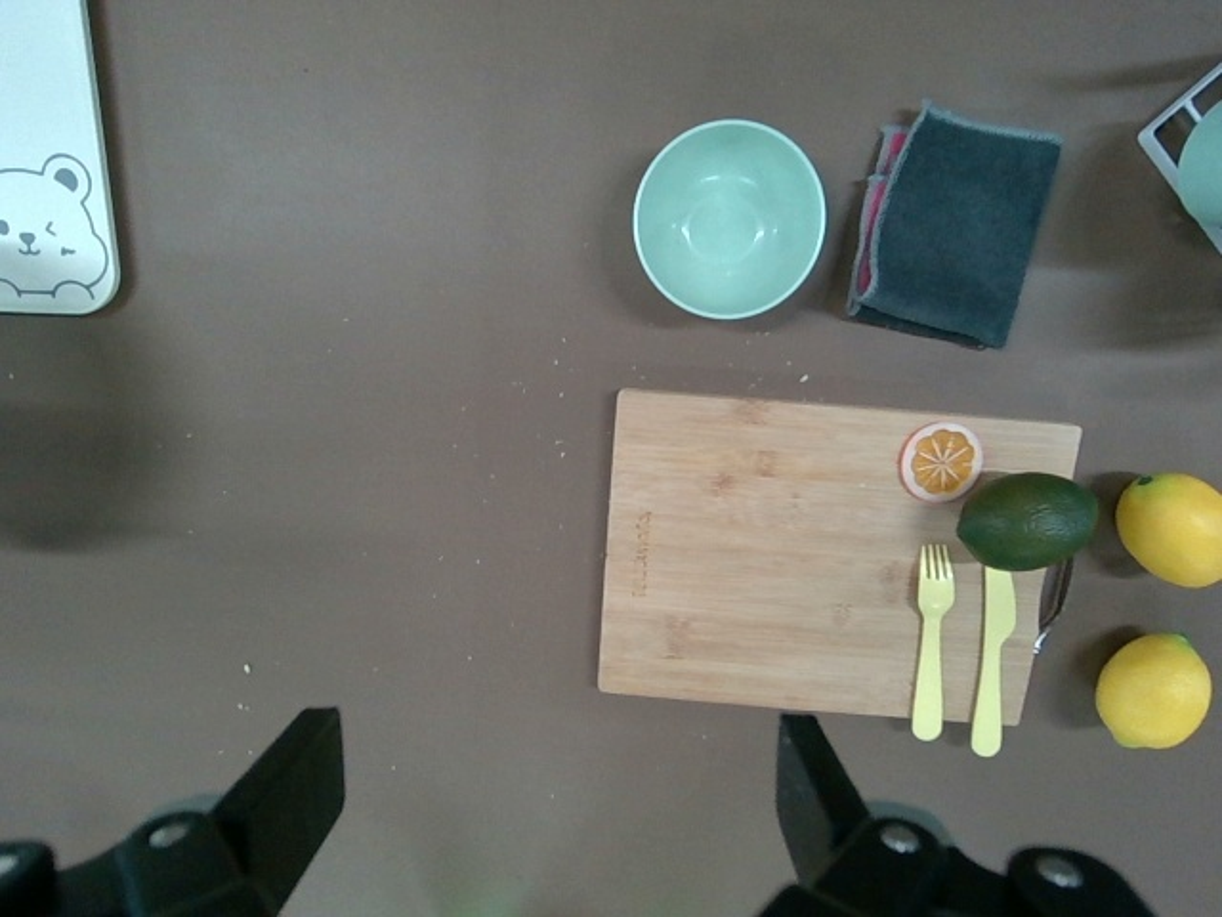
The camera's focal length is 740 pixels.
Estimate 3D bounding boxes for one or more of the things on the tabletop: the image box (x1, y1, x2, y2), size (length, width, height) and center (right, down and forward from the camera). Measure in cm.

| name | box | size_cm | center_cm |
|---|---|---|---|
| folded dark green cloth | [848, 105, 1062, 348] | [13.9, 11.4, 4.3] | [22.4, -15.1, 48.2] |
| mint green bowl | [634, 120, 827, 319] | [11.8, 11.7, 4.8] | [7.6, -15.5, 48.8] |
| yellow lemon | [1096, 634, 1212, 749] | [8.3, 5.6, 5.9] | [38.6, 16.3, 53.2] |

